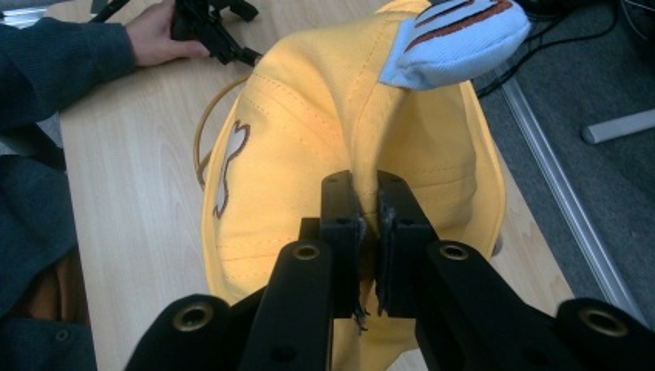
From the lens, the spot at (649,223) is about 1208 mm away.
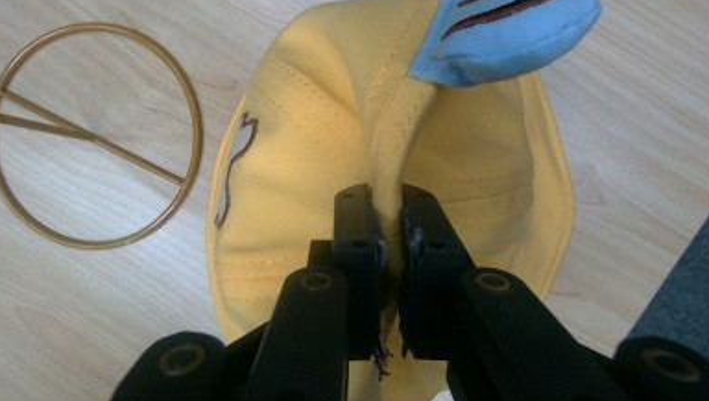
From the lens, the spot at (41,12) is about 279 mm away.
